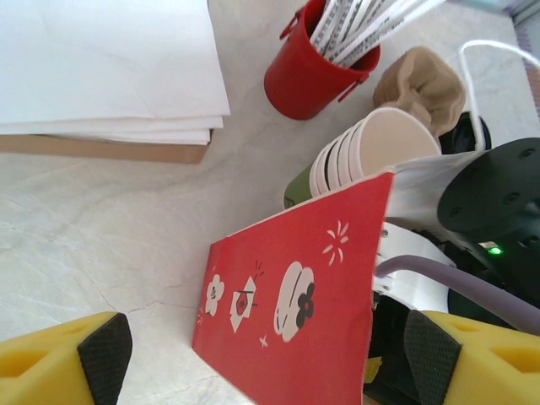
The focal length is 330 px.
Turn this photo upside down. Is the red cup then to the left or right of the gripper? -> left
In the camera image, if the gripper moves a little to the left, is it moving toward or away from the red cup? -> away from
